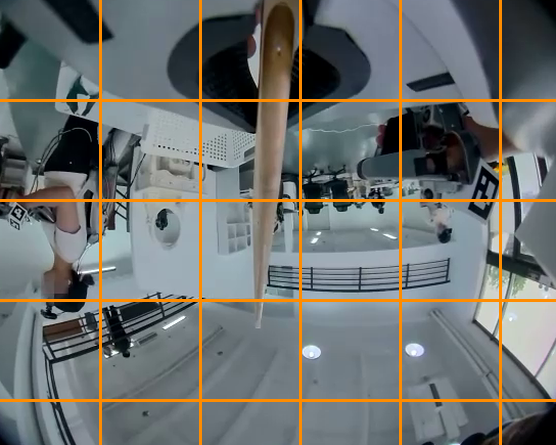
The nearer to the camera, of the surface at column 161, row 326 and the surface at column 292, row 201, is the surface at column 292, row 201.
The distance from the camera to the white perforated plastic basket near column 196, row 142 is forty-seven centimetres.
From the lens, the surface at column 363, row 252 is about four hundred twelve centimetres away.
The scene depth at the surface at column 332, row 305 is four hundred seventy-one centimetres.
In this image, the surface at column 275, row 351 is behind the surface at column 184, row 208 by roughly two hundred sixty-one centimetres.
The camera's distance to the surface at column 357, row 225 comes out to six hundred eighty-six centimetres.
